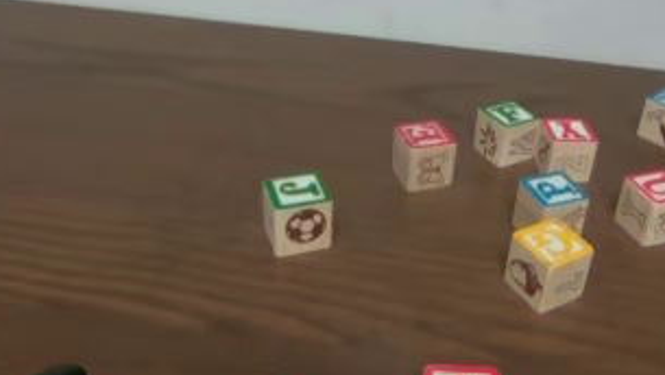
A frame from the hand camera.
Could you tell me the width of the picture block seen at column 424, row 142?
1.5 inches

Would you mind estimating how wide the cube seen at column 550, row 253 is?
1.9 inches

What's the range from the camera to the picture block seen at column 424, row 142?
16.5 inches

